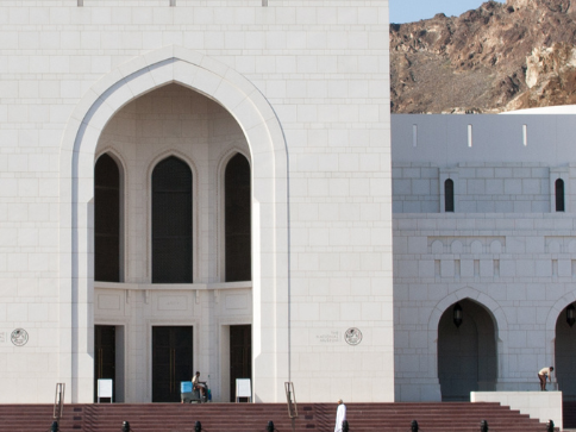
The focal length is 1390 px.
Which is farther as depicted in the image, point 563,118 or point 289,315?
point 563,118

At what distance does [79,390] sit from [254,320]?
459 centimetres

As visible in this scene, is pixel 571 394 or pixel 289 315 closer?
pixel 289 315

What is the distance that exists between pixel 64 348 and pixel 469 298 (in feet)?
36.1

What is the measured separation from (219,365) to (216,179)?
497 cm

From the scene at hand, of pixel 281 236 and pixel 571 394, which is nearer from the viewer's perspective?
pixel 281 236

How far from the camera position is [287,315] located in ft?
111

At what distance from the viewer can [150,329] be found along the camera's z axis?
122 ft

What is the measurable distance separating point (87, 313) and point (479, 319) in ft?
39.9

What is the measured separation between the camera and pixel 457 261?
3732 cm

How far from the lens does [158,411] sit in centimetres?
3157

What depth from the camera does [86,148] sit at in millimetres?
33547

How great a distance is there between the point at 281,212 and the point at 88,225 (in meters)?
4.69

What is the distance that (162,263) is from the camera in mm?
37307

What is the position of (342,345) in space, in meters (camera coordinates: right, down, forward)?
(1.29, 3.11, 33.92)

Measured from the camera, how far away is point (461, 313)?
39.4 meters

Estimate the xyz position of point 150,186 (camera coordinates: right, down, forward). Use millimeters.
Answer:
(-3683, -792, 37238)

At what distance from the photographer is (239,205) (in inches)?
1470

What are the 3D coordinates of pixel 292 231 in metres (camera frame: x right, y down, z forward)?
(0.10, 0.37, 33.93)

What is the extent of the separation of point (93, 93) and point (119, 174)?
3955 millimetres

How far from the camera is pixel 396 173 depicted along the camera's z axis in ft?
132
